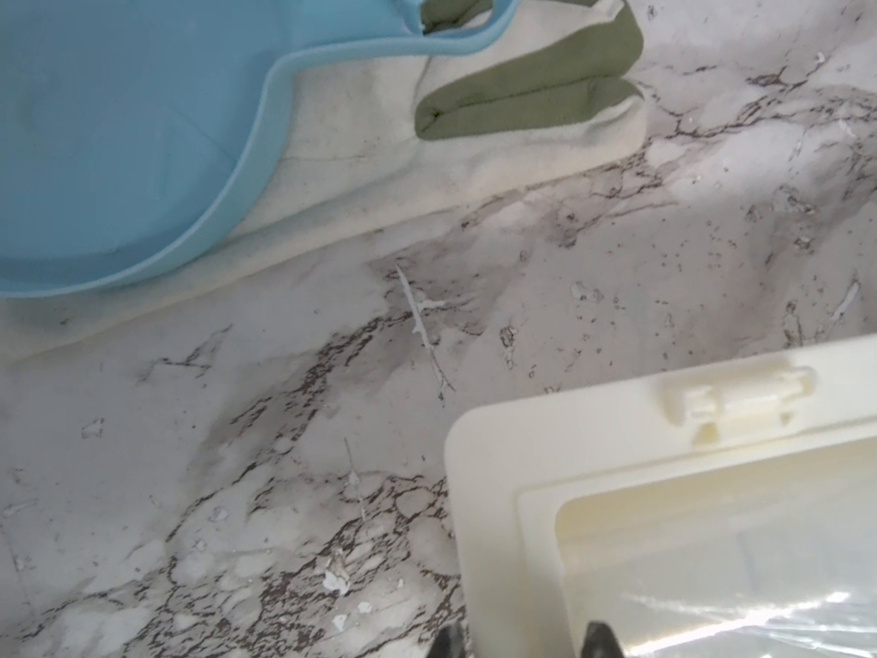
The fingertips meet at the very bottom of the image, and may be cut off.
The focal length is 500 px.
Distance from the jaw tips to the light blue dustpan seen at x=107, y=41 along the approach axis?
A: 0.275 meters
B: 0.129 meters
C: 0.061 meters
B: 0.129 meters
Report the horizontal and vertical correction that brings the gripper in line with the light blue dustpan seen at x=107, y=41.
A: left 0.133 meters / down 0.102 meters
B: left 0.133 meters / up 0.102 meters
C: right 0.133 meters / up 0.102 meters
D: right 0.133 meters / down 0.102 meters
B: left 0.133 meters / up 0.102 meters
